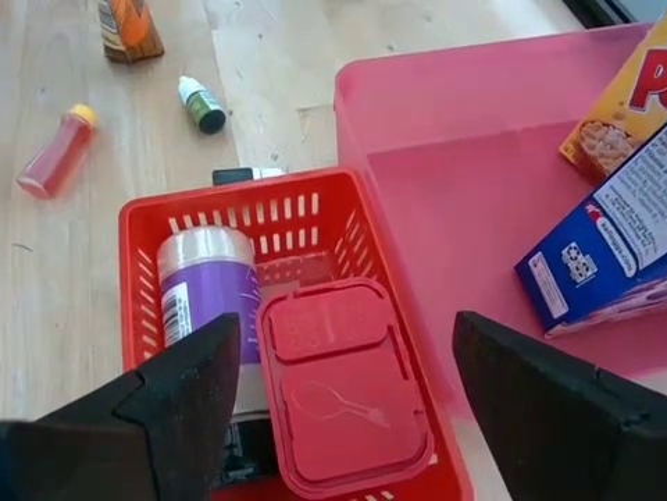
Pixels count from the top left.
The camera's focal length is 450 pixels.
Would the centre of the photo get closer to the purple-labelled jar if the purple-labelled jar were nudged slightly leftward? No.
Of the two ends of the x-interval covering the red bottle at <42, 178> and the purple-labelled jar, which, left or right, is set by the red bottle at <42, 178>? Left.
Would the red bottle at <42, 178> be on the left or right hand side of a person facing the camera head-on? Right.
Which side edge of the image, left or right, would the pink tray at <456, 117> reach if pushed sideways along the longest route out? Left.
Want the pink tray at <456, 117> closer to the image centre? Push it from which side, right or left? Right.
